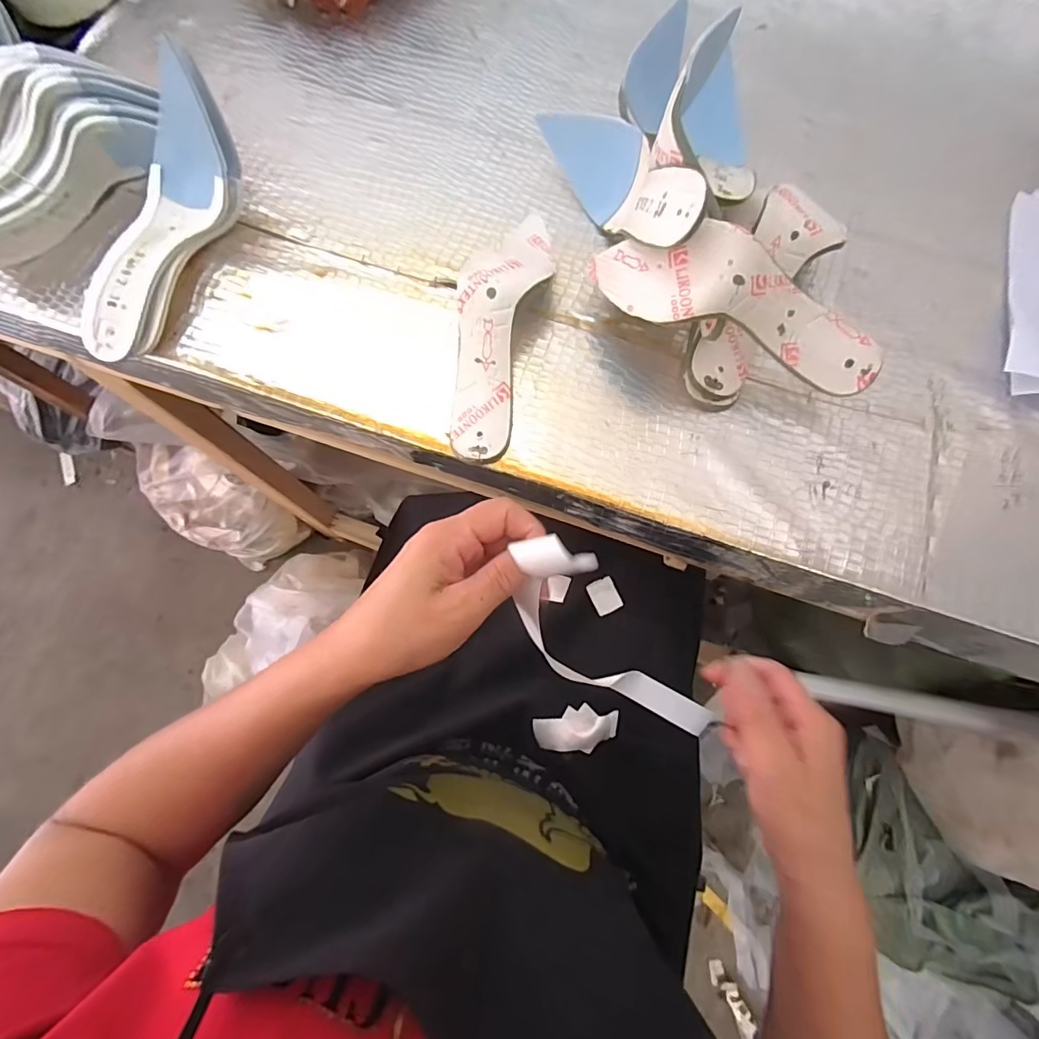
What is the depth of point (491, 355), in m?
0.38
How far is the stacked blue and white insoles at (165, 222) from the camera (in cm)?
40.0
